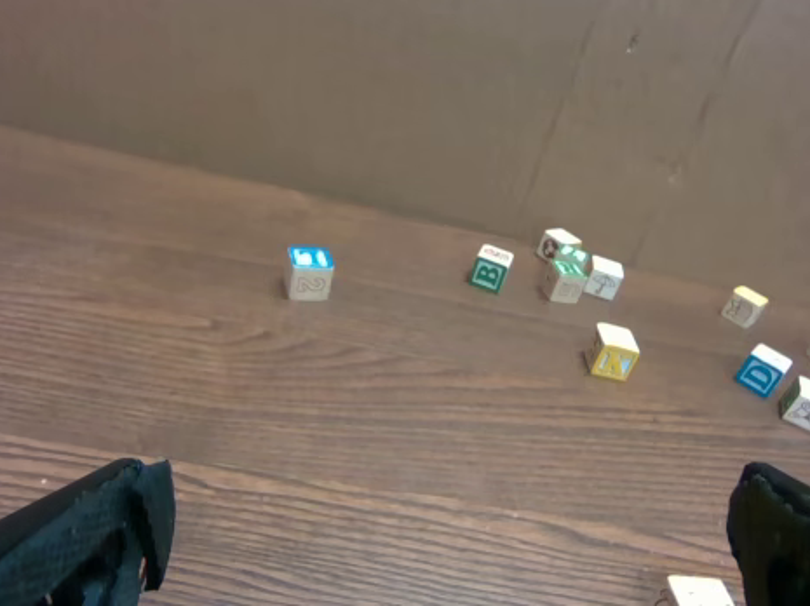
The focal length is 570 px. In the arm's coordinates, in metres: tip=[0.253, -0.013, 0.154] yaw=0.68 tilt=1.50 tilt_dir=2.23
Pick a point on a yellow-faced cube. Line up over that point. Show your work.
Yellow-faced cube: pixel (614, 354)
Spot straight below the gripper: below the picture
Gap right in the picture: about 0.183 m
Gap up in the picture: about 0.289 m
Picture right, in the arm's axes = (cos(yaw), sin(yaw)) = (cos(0.68), sin(0.68)) = (0.778, 0.629)
Picture up, in the arm's axes = (-sin(yaw), cos(yaw)) = (-0.629, 0.778)
Move = gap right * picture right + gap up * picture up = 0.183 * (0.778, 0.629) + 0.289 * (-0.629, 0.778) = (-0.039, 0.340) m
Goal = tip + move = (0.253, -0.013) + (-0.039, 0.340) = (0.214, 0.327) m
Distance to move = sqrt((-0.039)^2 + 0.340^2) = 0.342 m
Already lined up (within 0.02 m)? 0.342 >= 0.02, so no
